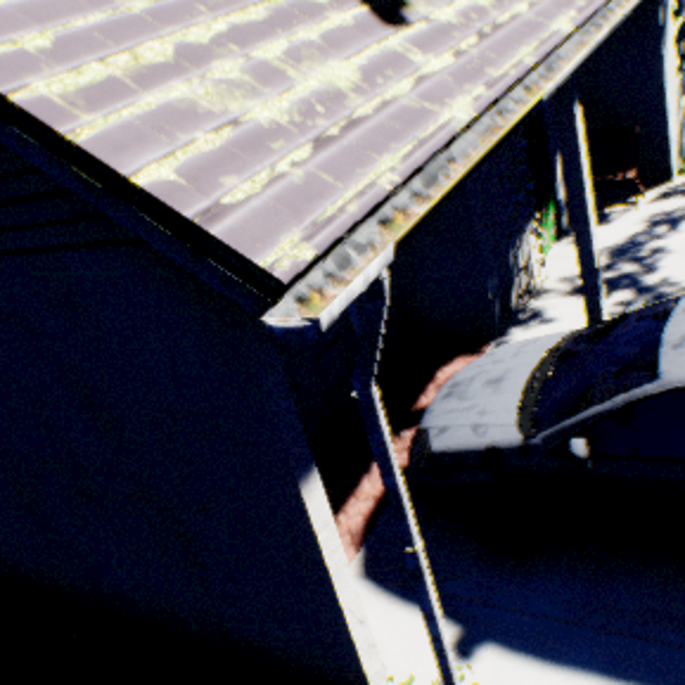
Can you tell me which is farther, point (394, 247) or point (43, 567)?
point (43, 567)

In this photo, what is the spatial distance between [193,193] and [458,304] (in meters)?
6.47

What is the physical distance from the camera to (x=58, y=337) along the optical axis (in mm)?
4870

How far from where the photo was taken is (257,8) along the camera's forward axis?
4.74 metres

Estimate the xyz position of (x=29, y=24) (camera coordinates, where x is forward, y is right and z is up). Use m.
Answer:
(3.70, -1.59, 1.60)

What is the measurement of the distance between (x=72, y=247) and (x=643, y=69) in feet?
33.6

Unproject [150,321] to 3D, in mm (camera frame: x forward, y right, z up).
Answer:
(4341, -1131, 125)

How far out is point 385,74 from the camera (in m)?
4.70

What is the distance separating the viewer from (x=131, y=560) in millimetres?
5969

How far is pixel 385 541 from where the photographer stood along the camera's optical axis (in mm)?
6697

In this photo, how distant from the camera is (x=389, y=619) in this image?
591cm

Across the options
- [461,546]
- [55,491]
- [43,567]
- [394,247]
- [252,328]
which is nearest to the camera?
[394,247]

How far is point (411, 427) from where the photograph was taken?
8155 mm

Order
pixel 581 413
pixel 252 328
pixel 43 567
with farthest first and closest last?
pixel 43 567 → pixel 581 413 → pixel 252 328

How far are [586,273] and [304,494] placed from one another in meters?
5.10

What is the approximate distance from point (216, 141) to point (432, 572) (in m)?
4.11

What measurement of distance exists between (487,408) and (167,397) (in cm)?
277

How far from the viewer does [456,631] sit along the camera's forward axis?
18.6 ft

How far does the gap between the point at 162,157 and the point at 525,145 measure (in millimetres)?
7180

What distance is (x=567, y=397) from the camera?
227 inches

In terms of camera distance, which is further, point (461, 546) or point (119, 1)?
point (461, 546)

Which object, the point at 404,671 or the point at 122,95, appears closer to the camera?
the point at 122,95

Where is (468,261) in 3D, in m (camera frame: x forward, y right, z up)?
(9.00, 1.43, 0.95)
